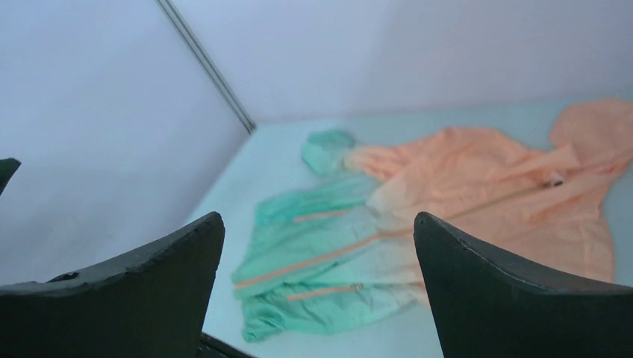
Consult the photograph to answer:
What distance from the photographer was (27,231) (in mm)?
726

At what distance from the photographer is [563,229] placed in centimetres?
51.1

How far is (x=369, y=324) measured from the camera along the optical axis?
54.7 centimetres

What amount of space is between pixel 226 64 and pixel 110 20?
335 mm

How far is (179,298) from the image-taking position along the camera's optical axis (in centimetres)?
10.1

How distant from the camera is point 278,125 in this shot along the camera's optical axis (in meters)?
1.14

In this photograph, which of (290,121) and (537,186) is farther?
(290,121)

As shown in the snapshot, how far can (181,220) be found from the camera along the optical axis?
1.05 meters

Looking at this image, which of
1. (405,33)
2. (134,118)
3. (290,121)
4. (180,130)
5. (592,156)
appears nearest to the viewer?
(592,156)

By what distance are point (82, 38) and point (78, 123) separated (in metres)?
0.21

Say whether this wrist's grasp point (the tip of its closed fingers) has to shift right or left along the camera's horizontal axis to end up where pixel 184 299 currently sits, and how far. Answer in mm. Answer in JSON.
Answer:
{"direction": "left", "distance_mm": 43}

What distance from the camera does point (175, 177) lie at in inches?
40.23

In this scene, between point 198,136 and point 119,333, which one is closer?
point 119,333

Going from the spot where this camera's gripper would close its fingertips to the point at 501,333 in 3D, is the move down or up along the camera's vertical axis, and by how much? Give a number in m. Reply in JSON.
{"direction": "down", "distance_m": 0.020}

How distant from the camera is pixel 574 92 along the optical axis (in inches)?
27.50

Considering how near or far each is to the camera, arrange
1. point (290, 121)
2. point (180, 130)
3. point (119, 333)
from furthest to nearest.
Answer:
point (290, 121) → point (180, 130) → point (119, 333)

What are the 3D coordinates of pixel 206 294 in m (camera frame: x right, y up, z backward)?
(-0.044, -0.045, -0.123)

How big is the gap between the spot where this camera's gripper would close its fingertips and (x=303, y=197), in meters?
0.64

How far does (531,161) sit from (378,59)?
43.6 centimetres

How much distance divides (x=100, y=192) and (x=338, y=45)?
2.435 ft

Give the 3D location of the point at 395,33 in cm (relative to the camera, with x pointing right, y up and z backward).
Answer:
(18.1, 34.9, -76.2)

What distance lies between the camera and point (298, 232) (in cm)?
74.7

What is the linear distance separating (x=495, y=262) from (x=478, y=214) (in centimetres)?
57.7

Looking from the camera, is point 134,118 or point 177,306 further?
point 134,118

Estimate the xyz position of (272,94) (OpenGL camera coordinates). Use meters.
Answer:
(-0.157, 0.287, -1.084)

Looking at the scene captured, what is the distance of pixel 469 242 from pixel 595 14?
29.36 inches

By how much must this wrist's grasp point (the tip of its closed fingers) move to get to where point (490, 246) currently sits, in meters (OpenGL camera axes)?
(0.054, -0.003, 0.051)
